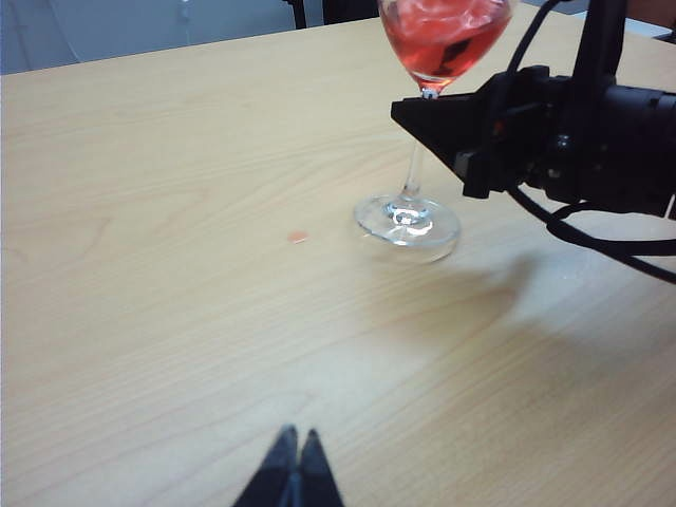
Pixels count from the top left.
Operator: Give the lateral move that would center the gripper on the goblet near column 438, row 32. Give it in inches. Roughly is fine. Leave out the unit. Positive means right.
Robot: +2
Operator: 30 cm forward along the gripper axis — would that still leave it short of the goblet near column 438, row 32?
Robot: No.
